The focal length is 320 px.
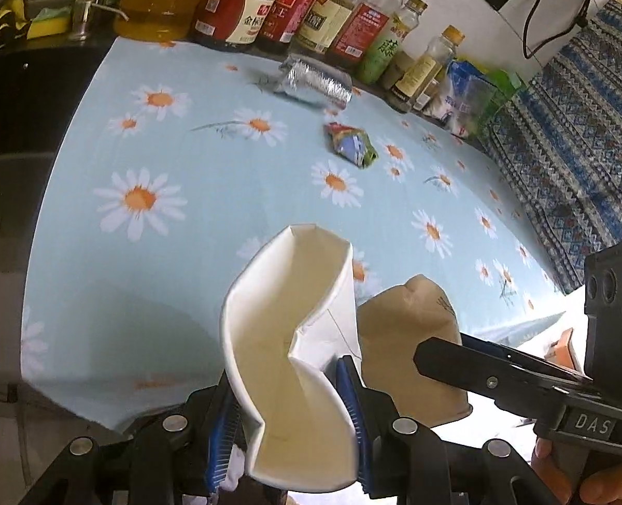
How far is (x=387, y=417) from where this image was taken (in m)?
0.081

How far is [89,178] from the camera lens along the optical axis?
189 millimetres

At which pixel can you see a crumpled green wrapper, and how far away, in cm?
[351, 144], 33.9 cm

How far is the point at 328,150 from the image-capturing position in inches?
13.61

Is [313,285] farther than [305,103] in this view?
No

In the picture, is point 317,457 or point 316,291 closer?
point 317,457

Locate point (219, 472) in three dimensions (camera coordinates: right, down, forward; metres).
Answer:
(-0.022, 0.054, 0.063)

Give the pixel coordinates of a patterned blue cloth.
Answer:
[603, 121]

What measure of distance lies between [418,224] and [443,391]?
0.247 meters

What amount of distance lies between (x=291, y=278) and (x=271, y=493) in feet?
1.658

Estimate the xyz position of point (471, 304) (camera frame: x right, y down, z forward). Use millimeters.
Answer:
(184, 56, 330)

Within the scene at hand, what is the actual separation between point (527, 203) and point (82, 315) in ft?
2.895

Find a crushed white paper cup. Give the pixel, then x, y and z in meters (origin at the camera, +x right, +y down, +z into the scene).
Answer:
[286, 354], at (-0.007, 0.028, 0.085)

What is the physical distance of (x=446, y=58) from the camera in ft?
1.488

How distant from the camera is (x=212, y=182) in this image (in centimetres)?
24.2

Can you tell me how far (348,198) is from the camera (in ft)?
1.028

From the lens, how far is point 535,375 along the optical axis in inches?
4.07

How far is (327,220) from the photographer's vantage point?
0.281 metres

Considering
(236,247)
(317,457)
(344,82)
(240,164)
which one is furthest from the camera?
(344,82)

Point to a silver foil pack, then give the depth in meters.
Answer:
(317, 82), 0.346 meters

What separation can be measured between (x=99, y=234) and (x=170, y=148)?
0.336 feet

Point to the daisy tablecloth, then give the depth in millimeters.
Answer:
(198,230), 213 millimeters
